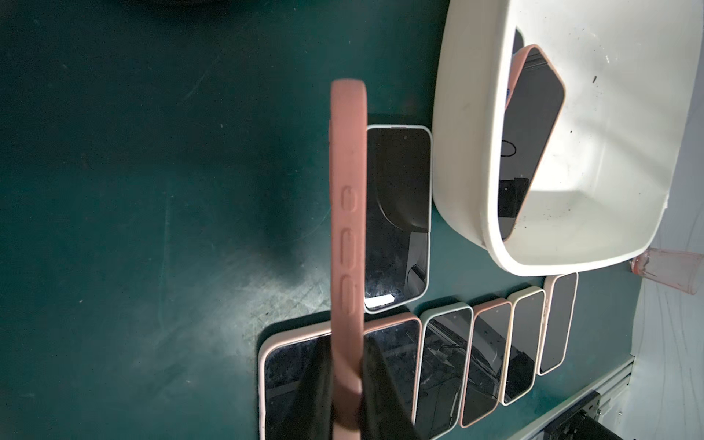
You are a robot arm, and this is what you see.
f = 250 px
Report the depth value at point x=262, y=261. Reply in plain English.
Point x=262, y=261 has a depth from the camera of 17.3 centimeters.
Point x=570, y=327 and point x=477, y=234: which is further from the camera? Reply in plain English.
Between point x=477, y=234 and point x=570, y=327, the one that lies farther from the camera is point x=570, y=327.
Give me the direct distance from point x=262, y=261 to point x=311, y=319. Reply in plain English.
From point x=262, y=261 to point x=311, y=319 it is 6.2 centimeters.
